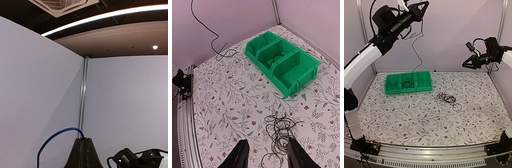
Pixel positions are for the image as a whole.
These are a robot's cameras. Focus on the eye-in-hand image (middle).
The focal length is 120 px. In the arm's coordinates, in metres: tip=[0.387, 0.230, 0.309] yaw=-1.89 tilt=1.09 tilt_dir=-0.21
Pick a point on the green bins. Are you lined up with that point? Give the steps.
Green bins: pixel (301, 82)
Where the gripper would land if lowered vertically: (287, 154)
Error right in the picture ~ 0.080 m
Error up in the picture ~ 0.242 m
Picture right, in the arm's axes = (cos(yaw), sin(yaw)) = (cos(-1.89), sin(-1.89)) = (-0.314, -0.949)
Picture up, in the arm's axes = (-sin(yaw), cos(yaw)) = (0.949, -0.314)
Move = error right * picture right + error up * picture up = 0.080 * (-0.314, -0.949) + 0.242 * (0.949, -0.314) = (0.205, -0.152) m
New position = tip + move = (0.387, 0.230) + (0.205, -0.152) = (0.592, 0.078) m
Distance to move = sqrt(0.205**2 + (-0.152)**2) = 0.255 m
Lined up (within 0.02 m)? 0.255 >= 0.02, so no
